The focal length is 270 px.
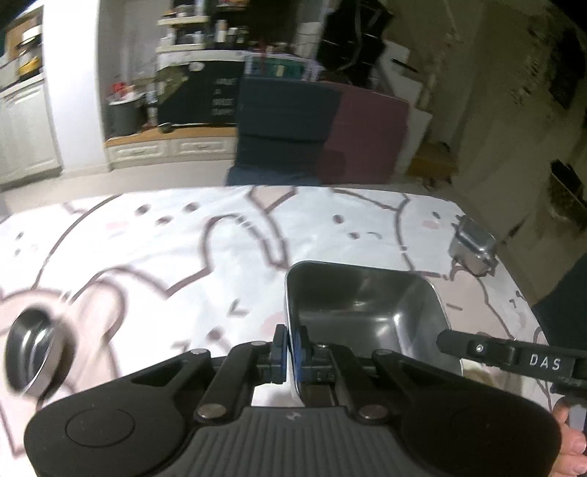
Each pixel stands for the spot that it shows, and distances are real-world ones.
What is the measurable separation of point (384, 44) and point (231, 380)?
2.128 metres

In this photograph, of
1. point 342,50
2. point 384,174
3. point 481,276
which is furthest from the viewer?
point 384,174

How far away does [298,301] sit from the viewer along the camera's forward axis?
0.206 metres

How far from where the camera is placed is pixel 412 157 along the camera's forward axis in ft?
7.439

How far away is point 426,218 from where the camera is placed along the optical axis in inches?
21.99

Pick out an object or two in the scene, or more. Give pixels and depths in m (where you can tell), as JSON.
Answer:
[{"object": "bear-print tablecloth", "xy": [183, 257], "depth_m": 0.370}, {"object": "round steel bowl", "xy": [33, 352]}]

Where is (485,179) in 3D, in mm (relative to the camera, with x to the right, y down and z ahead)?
(1927, -887, 2149)

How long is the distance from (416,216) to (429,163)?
90.24 inches

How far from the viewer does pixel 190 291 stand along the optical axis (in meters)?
0.338

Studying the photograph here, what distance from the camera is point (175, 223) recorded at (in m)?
0.408

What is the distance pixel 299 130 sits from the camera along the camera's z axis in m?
1.014

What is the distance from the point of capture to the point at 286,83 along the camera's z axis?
2.754 ft

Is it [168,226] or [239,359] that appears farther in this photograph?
[168,226]

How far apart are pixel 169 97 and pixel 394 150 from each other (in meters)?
1.763

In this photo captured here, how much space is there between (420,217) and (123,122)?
1.957 metres

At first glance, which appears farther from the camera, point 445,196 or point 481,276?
point 445,196

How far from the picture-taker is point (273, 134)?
1.015 meters

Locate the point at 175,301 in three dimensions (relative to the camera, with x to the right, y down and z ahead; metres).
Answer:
(-0.149, 0.041, 0.325)
